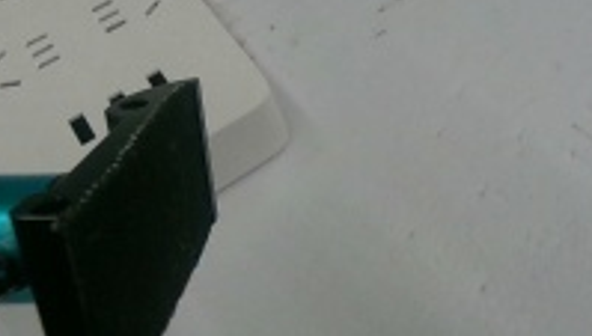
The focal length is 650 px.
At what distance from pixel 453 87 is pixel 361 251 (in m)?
0.072

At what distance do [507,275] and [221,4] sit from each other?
0.533 feet

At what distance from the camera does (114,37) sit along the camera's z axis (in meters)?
0.236

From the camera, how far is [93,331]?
3.14 inches

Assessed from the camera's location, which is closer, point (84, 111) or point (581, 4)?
point (84, 111)

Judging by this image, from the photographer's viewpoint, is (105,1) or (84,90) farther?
(105,1)

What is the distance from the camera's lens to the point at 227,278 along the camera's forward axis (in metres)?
0.214

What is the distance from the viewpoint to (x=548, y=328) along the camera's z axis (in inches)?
7.27

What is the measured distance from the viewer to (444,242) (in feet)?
0.672

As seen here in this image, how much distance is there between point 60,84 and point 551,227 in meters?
0.169

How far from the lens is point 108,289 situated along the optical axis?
83 mm

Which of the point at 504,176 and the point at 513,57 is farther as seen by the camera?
the point at 513,57

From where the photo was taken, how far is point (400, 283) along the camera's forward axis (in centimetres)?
20.1

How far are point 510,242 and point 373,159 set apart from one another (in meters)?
0.055

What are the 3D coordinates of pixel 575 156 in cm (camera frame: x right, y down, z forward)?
(9.6, -0.4, 21.0)

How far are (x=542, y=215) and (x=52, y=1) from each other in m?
0.191

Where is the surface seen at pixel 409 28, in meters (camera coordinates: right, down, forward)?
(0.045, -0.056, 0.253)

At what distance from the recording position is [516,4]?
0.817 feet

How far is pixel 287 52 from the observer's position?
0.258 m

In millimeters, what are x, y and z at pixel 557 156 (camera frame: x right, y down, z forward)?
(90, -4, 212)

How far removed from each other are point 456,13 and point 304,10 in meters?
0.062
